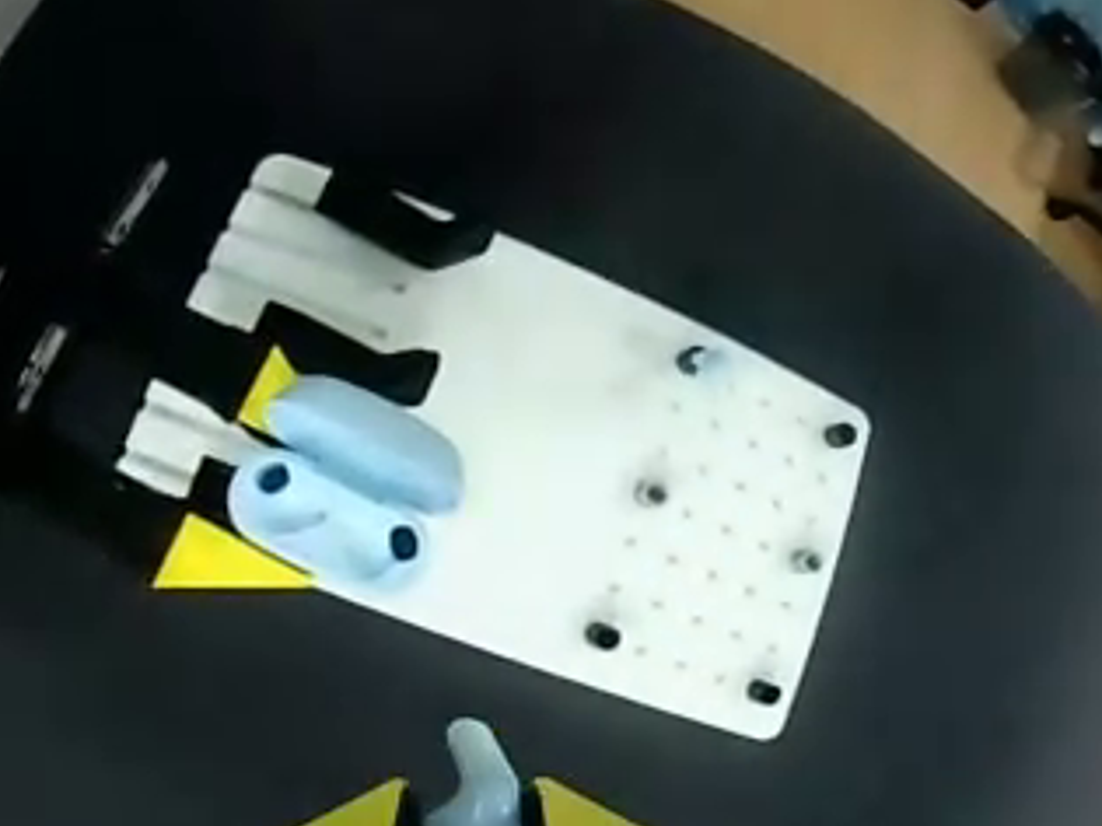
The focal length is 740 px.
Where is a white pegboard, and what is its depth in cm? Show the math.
Position in the image: (568, 404)
Endpoints: (444, 635), (579, 271)
Apparent size = sqrt((579 - 444)**2 + (635 - 271)**2) = 388 px
Real size ~ 15.9 cm
Distance = focal length * real size / apparent size = 740 * 15.9 / 388 = 30.3 cm
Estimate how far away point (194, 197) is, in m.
0.273
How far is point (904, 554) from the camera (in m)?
0.330
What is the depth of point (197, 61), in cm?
27.3
